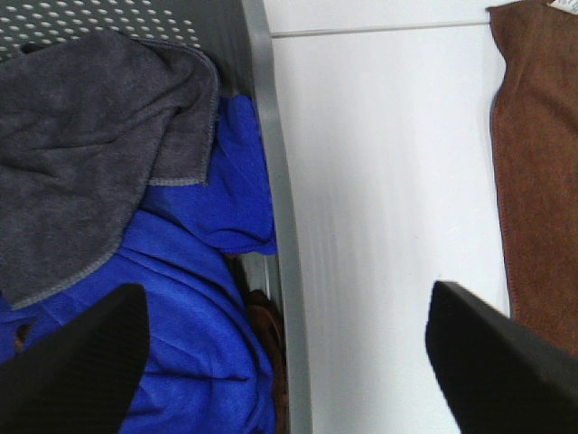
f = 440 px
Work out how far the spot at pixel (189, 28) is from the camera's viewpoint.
296 mm
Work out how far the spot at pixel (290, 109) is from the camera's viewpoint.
400 mm
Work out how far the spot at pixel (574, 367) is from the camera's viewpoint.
78 mm
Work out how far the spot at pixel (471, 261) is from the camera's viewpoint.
385 mm
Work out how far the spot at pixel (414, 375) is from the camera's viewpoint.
373 mm
